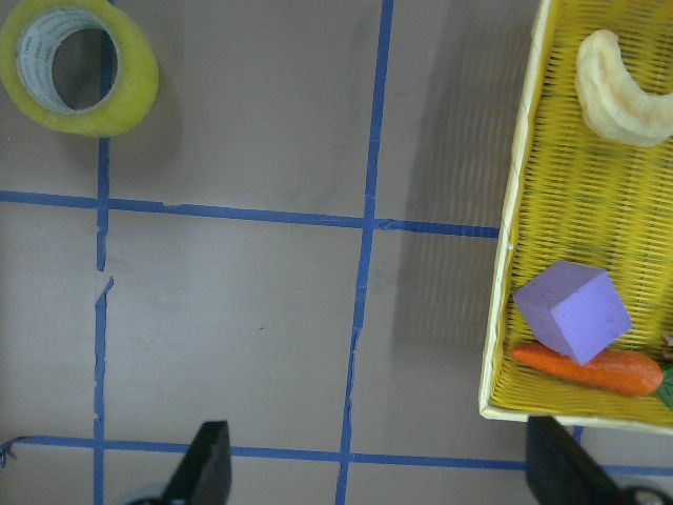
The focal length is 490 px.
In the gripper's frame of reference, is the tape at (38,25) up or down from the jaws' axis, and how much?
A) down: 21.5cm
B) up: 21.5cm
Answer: B
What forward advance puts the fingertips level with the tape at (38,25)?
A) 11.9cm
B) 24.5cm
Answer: B
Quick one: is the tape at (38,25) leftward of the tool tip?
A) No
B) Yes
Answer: B
